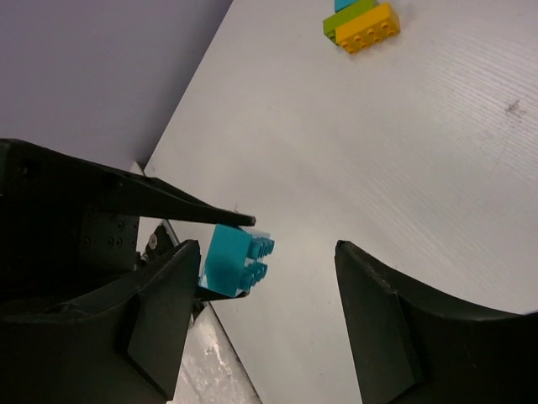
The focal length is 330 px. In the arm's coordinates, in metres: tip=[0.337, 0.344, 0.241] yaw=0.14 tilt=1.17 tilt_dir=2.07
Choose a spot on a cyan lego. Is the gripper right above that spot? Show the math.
Cyan lego: at (234, 268)
Where the gripper would land: (423, 254)
Gap right in the image ≈ -0.021 m
Gap up in the image ≈ -0.009 m
Image right, in the arm's axes = (cos(yaw), sin(yaw)) = (cos(0.14), sin(0.14)) = (0.990, 0.140)
Image up, in the arm's axes = (-sin(yaw), cos(yaw)) = (-0.140, 0.990)
Move = gap right × image right + gap up × image up = -0.021 × (0.990, 0.140) + (-0.009) × (-0.140, 0.990) = (-0.020, -0.012) m
New position = tip + move = (0.337, 0.344) + (-0.020, -0.012) = (0.317, 0.332) m
Distance to move = √((-0.020)² + (-0.012)²) = 0.023 m
Lined up (within 0.02 m)? 0.023 ≥ 0.02, so no
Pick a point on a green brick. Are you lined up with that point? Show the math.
Green brick: at (342, 17)
Where the gripper would land: (423, 254)
Gap right in the image ≈ -0.053 m
Gap up in the image ≈ 0.273 m
Image right, in the arm's axes = (cos(yaw), sin(yaw)) = (cos(0.14), sin(0.14)) = (0.990, 0.140)
Image up, in the arm's axes = (-sin(yaw), cos(yaw)) = (-0.140, 0.990)
Move = gap right × image right + gap up × image up = -0.053 × (0.990, 0.140) + 0.273 × (-0.140, 0.990) = (-0.091, 0.263) m
New position = tip + move = (0.337, 0.344) + (-0.091, 0.263) = (0.246, 0.607) m
Distance to move = √((-0.091)² + 0.263²) = 0.278 m
Lined up (within 0.02 m)? 0.278 ≥ 0.02, so no
